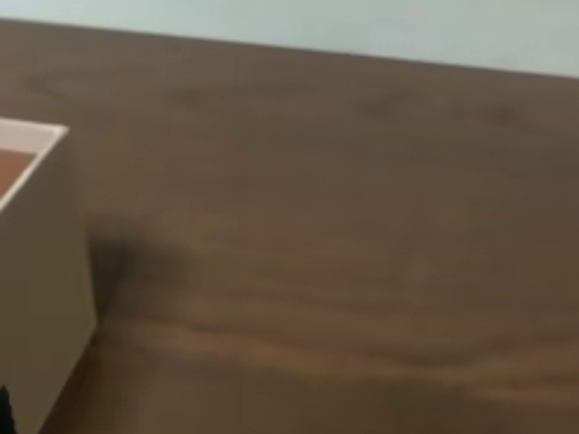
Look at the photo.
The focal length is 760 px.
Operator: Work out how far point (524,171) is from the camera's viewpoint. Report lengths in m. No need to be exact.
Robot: 0.47 metres
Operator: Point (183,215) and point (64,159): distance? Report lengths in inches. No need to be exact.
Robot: 5 inches
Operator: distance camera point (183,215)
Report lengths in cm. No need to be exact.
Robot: 43 centimetres
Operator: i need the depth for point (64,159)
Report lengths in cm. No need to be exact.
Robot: 30 centimetres
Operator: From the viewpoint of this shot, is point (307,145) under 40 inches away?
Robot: yes
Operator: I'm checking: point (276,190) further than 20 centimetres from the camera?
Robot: yes
